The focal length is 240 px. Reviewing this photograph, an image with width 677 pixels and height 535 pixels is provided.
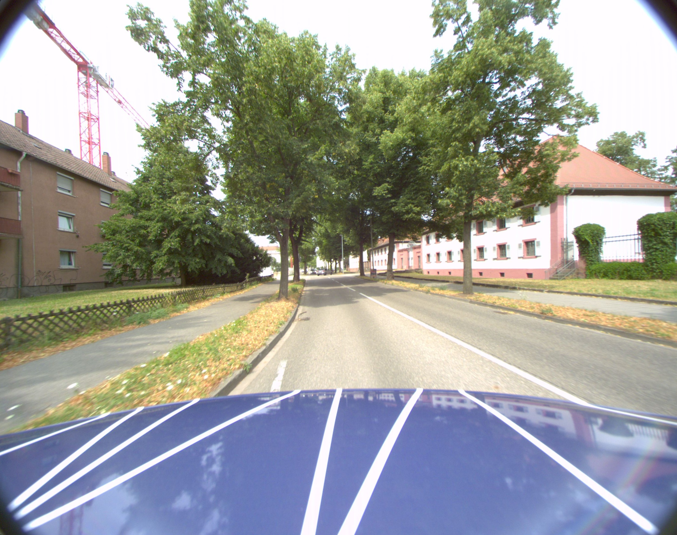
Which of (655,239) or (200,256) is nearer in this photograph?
(655,239)

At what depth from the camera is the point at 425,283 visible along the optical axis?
21.6m

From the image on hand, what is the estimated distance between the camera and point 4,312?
1014cm

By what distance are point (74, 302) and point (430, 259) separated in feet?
131

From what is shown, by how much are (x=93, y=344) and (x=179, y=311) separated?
128 inches

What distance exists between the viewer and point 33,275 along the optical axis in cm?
1527

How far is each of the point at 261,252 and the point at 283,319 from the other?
24185 mm

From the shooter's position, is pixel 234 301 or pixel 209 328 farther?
pixel 234 301

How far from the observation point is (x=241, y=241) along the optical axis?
995 inches

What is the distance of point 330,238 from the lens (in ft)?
186

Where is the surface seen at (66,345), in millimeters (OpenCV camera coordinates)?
(-5734, 1574, 4985)

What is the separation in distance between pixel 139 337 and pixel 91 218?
21426 mm

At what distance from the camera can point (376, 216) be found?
94.2 ft

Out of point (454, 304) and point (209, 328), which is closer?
point (209, 328)

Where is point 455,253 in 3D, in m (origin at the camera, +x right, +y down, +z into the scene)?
(15.71, -2.24, 32.41)

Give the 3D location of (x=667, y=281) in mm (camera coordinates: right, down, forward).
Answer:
(18083, 612, 13103)

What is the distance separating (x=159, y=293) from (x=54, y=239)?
907cm

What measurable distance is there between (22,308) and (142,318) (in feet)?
31.0

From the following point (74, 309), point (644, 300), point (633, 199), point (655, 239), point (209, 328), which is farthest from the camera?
point (633, 199)

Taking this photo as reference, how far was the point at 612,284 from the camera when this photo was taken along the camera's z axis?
14446mm

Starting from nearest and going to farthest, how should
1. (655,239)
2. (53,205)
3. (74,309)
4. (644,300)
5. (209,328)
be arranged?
(209,328), (644,300), (74,309), (655,239), (53,205)

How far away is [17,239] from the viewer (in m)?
13.5

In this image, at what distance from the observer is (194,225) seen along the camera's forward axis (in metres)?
19.0
